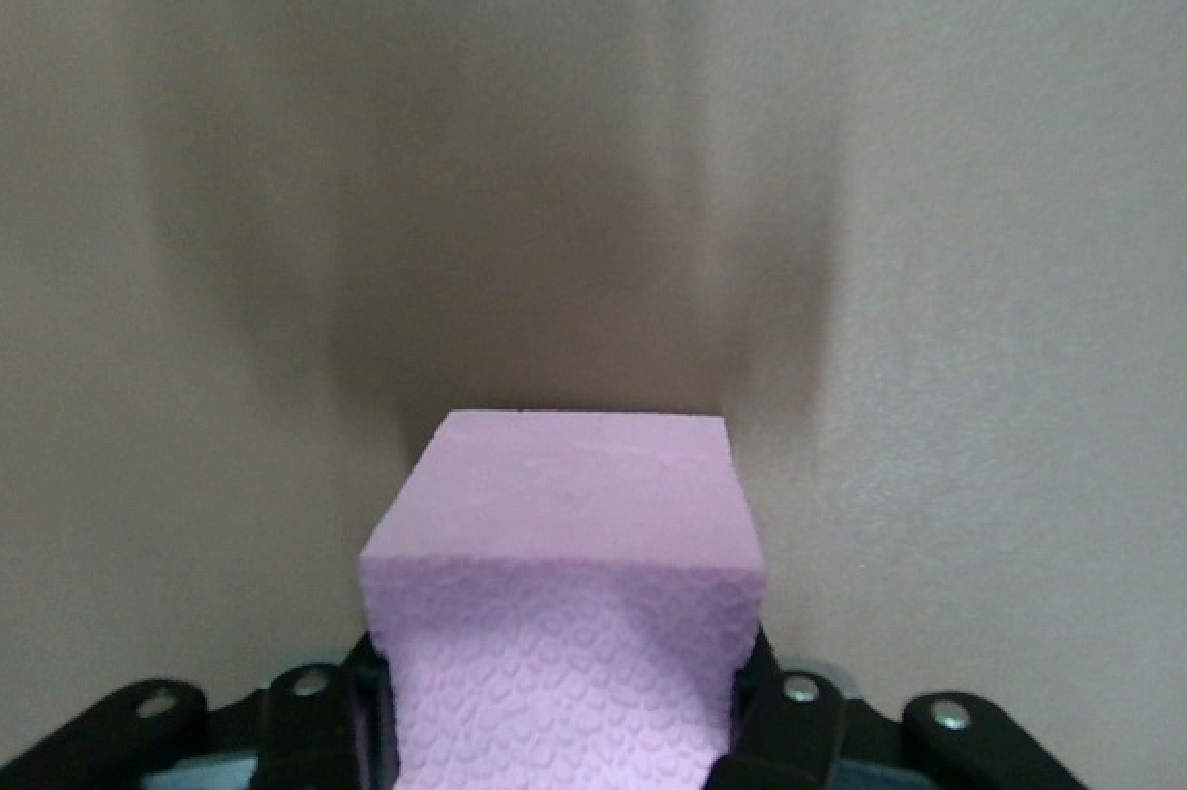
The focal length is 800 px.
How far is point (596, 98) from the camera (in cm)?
15.9
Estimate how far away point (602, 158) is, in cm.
16.2
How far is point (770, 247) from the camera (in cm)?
16.3
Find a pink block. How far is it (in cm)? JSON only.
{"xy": [563, 565], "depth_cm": 11.6}
